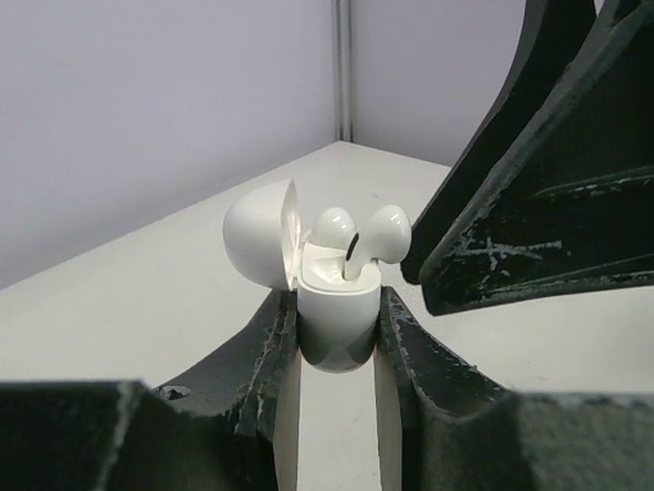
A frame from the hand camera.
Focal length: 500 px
- the white charging case at pixel 337,310–the spot at 585,119 distance: 72 millimeters
- viewer distance to the spot at 585,119: 113 millimeters
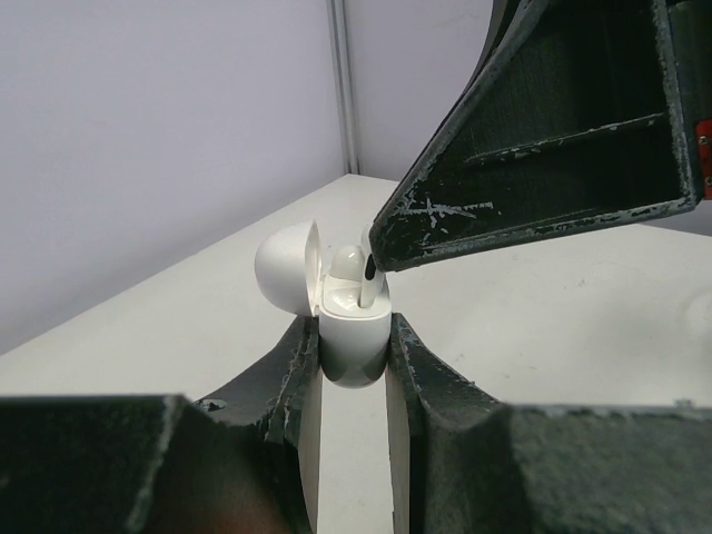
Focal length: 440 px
- the spot at 407,135–the white charging case at pixel 354,354 distance: 827 millimeters
- viewer distance to the spot at 527,382: 416 millimeters
